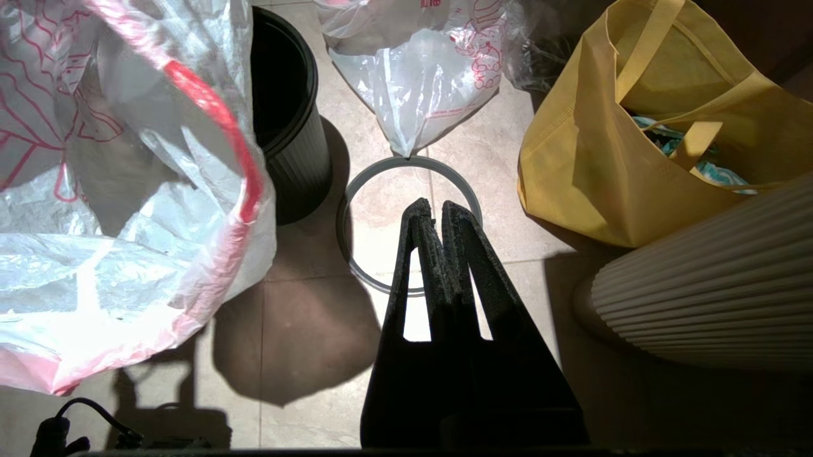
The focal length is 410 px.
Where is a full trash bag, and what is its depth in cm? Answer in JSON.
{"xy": [413, 70], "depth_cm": 73.9}
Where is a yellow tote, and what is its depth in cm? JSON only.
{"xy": [635, 139], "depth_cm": 41.7}
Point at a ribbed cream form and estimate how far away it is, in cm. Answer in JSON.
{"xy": [711, 292], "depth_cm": 38.4}
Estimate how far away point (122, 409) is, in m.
0.629
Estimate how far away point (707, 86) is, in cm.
45.4
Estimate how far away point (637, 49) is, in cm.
47.8
